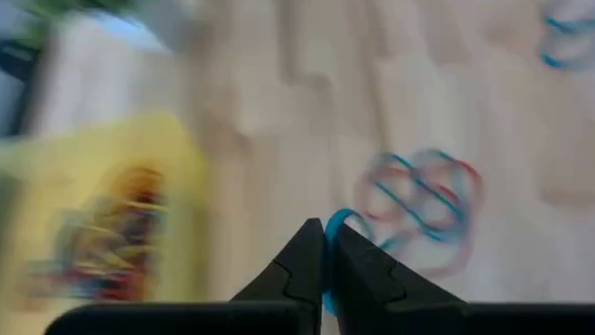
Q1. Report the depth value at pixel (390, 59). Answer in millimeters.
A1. 289

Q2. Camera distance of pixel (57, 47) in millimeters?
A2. 433

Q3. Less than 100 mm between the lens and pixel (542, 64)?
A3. No.

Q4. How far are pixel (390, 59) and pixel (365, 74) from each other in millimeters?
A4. 25

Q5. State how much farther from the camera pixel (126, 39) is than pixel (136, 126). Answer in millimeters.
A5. 88

